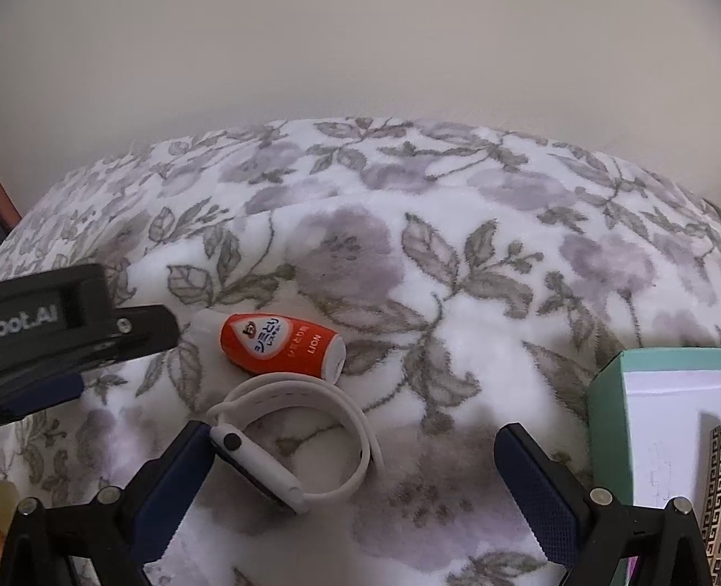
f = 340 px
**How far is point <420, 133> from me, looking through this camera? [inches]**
10.4 in

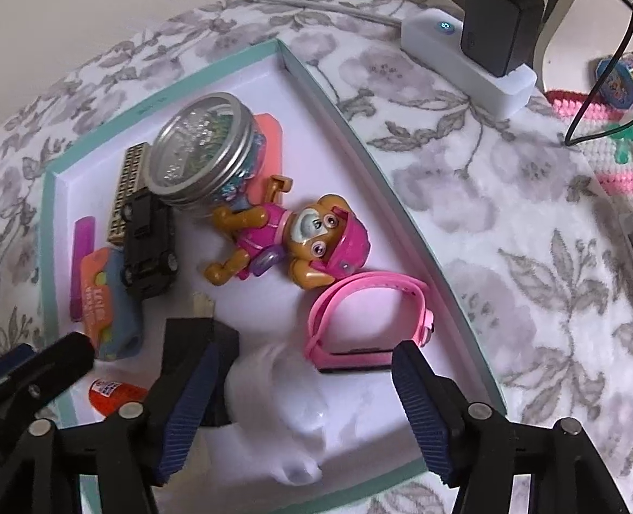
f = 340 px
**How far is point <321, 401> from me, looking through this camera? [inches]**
6.0 in

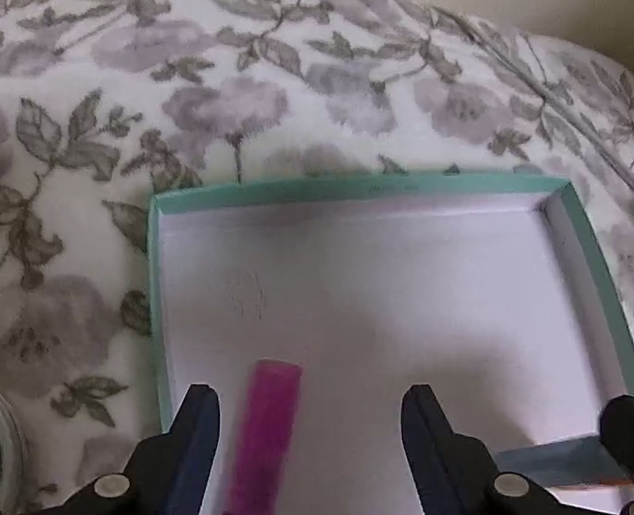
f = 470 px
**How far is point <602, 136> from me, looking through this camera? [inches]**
12.8 in

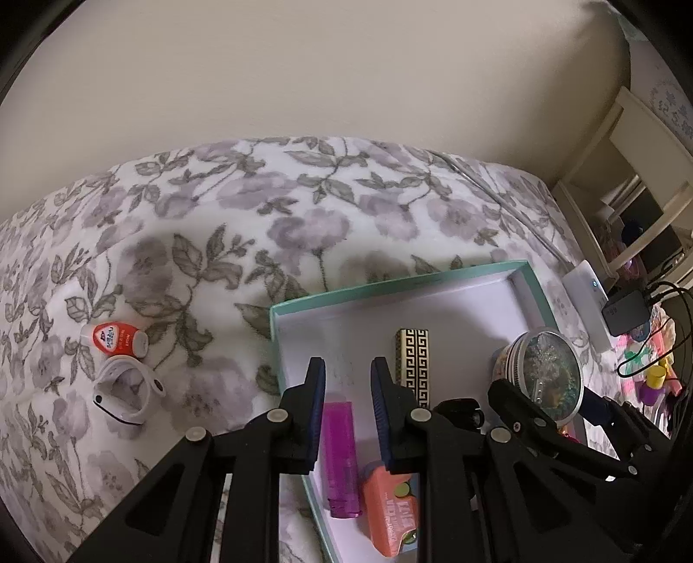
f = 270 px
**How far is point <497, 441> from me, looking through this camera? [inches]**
2.4 in

